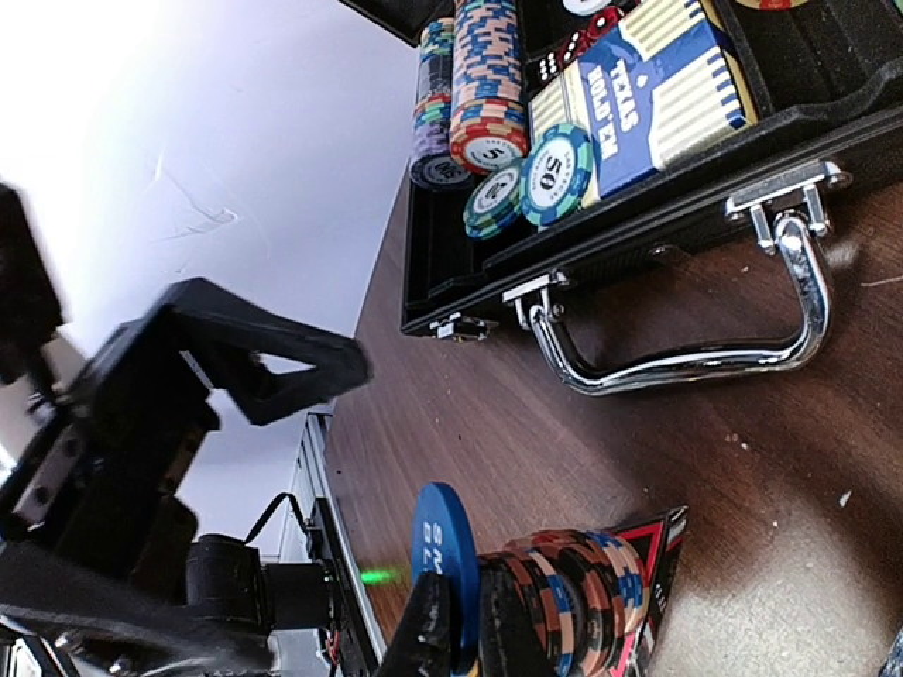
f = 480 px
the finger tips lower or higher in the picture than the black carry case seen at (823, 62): lower
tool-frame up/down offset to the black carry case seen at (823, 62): 0.121 metres up
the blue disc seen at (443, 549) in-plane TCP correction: 0.005 metres to the left, 0.008 metres up
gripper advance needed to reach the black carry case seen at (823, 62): 0.055 metres
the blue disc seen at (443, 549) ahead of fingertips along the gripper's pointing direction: 0.005 metres
